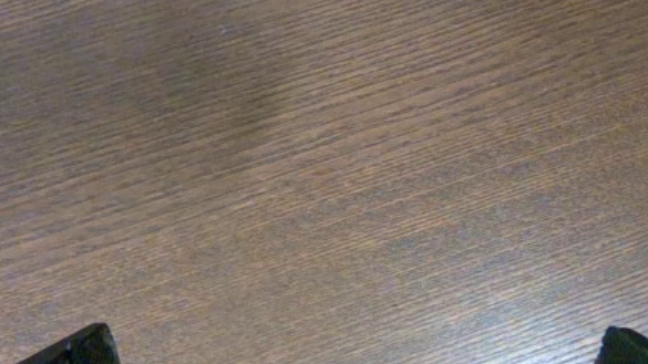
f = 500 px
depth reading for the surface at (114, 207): 8.6 inches.
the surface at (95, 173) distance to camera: 8.6 inches.
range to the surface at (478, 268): 8.5 inches.
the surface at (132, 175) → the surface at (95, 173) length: 0.6 inches.
